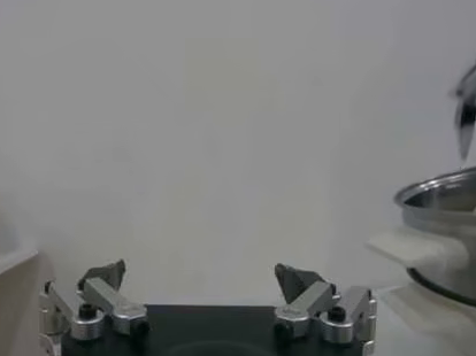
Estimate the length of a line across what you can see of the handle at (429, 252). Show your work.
True size ≈ 8.5 cm
Opposite edges: (371, 239), (467, 261)
Size in pixels = √((467 - 371)² + (261 - 239)²) = 98 px
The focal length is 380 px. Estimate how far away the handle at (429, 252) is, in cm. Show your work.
Distance from the camera = focal length · true size / size in pixels = 380 · 8.5 / 98 = 33.0 cm
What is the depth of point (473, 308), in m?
0.283
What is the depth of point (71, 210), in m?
0.765
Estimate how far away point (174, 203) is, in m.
0.734
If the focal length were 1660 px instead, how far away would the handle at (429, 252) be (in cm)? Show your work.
Distance from the camera = focal length · true size / size in pixels = 1660 · 8.5 / 98 = 144.0 cm
